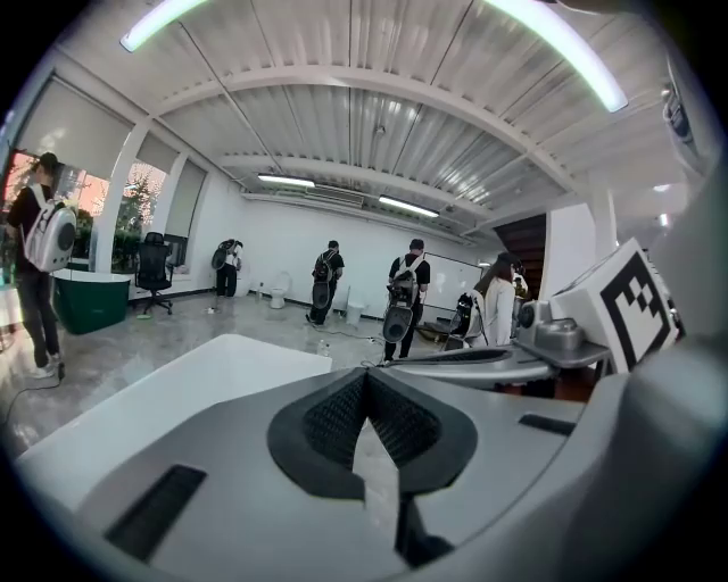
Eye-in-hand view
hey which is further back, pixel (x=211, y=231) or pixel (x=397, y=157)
Pixel (x=211, y=231)
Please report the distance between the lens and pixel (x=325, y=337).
2.76 m
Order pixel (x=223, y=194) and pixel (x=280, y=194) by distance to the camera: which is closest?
Pixel (x=223, y=194)
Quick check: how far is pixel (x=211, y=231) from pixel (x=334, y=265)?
2.94 m
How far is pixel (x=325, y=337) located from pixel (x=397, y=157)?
3.03 m
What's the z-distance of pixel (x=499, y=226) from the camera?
2.93 m
